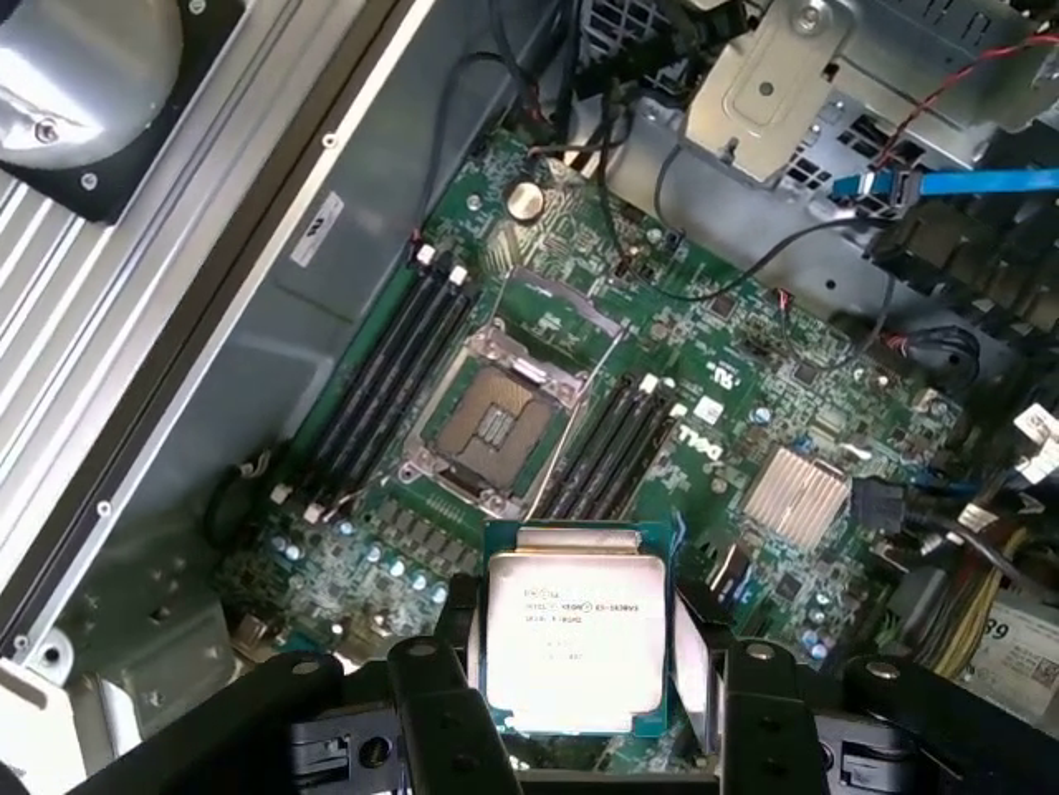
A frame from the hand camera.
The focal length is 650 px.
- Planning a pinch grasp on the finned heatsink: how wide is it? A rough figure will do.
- About 2 inches across.
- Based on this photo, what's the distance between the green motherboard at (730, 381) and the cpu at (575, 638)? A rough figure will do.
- Close to 10 inches.
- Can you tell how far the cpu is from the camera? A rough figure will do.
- About 5 inches from the camera.
